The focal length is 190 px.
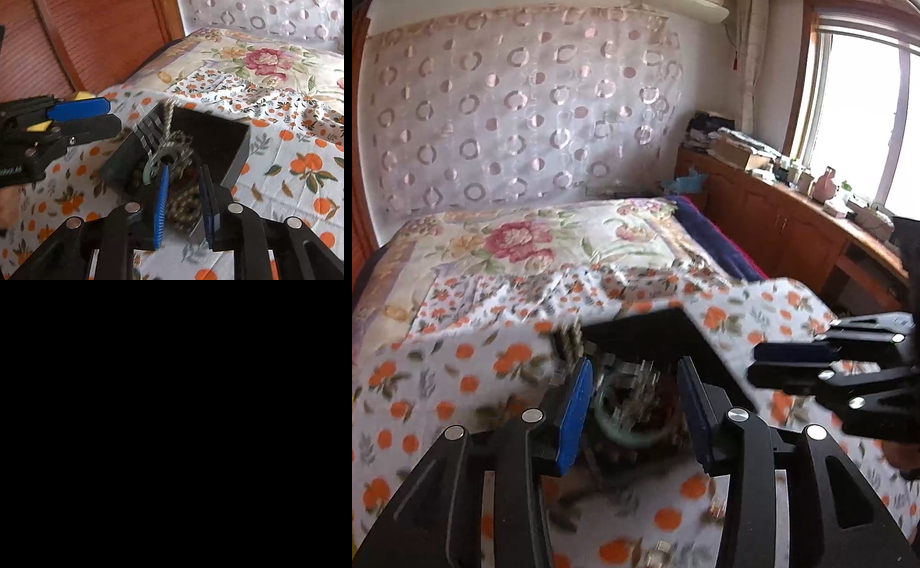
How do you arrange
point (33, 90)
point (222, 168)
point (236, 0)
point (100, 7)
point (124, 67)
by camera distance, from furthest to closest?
point (236, 0) > point (124, 67) > point (100, 7) > point (33, 90) > point (222, 168)

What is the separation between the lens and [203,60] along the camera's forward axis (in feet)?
3.146

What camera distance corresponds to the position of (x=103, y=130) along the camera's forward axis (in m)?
0.138

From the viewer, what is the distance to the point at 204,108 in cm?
31.1

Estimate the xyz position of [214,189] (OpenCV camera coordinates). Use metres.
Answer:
(0.022, 0.026, 0.097)

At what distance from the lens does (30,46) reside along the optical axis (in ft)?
1.966

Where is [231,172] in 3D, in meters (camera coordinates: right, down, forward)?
(0.057, 0.032, 0.178)

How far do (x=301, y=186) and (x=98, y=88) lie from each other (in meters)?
0.983

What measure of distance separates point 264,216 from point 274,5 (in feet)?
6.279

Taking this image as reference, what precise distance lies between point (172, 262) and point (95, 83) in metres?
0.938

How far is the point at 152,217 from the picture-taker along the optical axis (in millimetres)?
80

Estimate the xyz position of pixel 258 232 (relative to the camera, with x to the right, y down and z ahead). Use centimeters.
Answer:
(3.3, 3.7, 6.4)

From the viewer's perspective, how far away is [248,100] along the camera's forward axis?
670 millimetres

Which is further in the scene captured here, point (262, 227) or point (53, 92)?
point (53, 92)

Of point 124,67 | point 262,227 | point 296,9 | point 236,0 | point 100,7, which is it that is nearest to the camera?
point 262,227

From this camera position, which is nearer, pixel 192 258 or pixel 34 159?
pixel 34 159

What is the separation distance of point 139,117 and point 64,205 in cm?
20.1

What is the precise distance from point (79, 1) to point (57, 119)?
34.28 inches

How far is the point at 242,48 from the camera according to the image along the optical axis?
991 millimetres

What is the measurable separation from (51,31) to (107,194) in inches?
30.87

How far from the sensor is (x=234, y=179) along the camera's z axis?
7.81 inches

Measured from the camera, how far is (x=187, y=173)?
8.43 inches

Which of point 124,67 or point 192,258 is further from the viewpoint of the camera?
point 124,67
